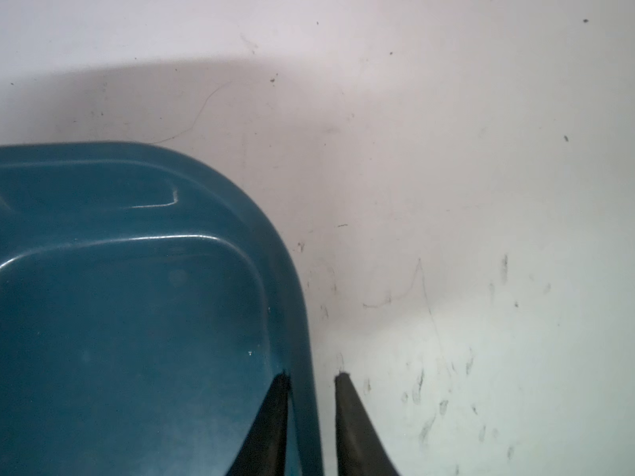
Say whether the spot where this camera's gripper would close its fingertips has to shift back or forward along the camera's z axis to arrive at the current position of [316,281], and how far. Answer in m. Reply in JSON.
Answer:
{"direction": "forward", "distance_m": 0.039}

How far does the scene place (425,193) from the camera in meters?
0.144

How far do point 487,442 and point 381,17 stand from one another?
217mm

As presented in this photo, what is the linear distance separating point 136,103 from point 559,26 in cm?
24.5

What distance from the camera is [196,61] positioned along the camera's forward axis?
0.138 m

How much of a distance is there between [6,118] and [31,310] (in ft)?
0.298

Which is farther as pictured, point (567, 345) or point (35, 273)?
point (567, 345)

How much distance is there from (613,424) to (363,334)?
0.452 feet

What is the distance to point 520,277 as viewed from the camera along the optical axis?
0.476 feet

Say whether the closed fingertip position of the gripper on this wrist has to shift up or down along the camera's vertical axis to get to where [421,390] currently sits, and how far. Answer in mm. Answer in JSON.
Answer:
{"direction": "down", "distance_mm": 21}

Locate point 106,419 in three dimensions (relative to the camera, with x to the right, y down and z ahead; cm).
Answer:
(-9.2, 7.3, 11.4)

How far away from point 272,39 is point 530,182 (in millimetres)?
160

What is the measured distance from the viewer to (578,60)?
0.160 meters

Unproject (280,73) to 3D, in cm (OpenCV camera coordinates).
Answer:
(-2.0, -8.2, 14.2)

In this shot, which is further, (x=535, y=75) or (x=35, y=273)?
(x=535, y=75)

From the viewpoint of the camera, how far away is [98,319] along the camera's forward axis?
116mm

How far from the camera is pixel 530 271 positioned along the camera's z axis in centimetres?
14.6

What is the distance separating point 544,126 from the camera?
15.4 centimetres

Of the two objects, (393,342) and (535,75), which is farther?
(535,75)

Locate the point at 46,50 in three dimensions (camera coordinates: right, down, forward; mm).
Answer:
(-139, -89, 132)

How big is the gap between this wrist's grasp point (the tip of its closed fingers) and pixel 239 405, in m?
0.046

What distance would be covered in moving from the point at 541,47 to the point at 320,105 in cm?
13.6

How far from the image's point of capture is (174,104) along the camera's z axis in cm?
13.5

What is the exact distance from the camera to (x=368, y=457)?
0.061 meters

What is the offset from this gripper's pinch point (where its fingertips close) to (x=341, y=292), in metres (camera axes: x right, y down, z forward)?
(0.014, -0.024, 0.040)
